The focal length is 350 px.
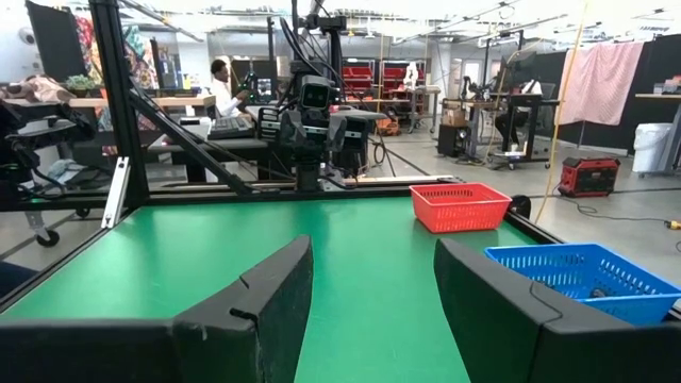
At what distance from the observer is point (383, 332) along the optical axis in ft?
1.30

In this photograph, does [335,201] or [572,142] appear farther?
[572,142]

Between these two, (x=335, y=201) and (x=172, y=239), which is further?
(x=335, y=201)

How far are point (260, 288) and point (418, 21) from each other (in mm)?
4997

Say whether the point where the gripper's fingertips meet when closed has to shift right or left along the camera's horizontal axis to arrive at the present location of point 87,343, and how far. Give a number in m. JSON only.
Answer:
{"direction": "left", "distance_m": 0.036}

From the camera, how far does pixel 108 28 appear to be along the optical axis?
629 millimetres

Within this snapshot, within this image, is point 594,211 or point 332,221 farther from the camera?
point 594,211

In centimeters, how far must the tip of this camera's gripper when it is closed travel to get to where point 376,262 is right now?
45.5

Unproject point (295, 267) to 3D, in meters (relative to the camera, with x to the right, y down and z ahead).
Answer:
(-0.011, 0.018, 0.082)

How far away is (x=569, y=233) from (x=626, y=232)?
0.42 meters

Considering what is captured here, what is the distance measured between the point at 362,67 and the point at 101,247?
13.888 feet

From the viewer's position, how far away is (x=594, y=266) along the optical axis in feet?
1.49

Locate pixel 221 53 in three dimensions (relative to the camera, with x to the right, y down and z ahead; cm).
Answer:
(-147.2, -169.3, 415.4)

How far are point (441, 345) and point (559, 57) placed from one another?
15.595 feet

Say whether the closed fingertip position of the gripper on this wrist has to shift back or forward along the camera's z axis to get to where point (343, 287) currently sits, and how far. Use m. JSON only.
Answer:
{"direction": "forward", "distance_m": 0.373}

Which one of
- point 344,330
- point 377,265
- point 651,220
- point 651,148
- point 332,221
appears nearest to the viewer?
point 344,330

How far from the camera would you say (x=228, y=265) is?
54.0 cm

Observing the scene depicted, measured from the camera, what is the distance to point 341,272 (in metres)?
0.52

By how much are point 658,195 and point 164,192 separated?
4070 mm

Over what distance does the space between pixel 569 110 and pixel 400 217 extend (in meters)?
4.13

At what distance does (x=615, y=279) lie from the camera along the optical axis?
42.5cm

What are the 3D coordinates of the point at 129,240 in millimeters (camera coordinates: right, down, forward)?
(-387, 87, 617)

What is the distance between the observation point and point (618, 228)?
2414 mm

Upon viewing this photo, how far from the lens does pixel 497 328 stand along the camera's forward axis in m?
0.07

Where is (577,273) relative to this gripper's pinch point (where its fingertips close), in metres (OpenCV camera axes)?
(0.302, 0.089, 0.345)

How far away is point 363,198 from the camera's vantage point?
84.5 centimetres

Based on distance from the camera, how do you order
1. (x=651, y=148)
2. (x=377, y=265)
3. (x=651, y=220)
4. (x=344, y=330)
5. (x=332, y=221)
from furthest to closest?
(x=651, y=148)
(x=651, y=220)
(x=332, y=221)
(x=377, y=265)
(x=344, y=330)
